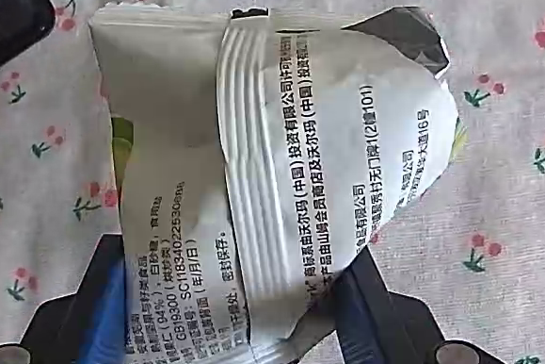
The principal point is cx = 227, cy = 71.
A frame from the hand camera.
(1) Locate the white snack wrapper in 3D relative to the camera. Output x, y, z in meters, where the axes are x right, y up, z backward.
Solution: 0.006, -0.006, -0.104
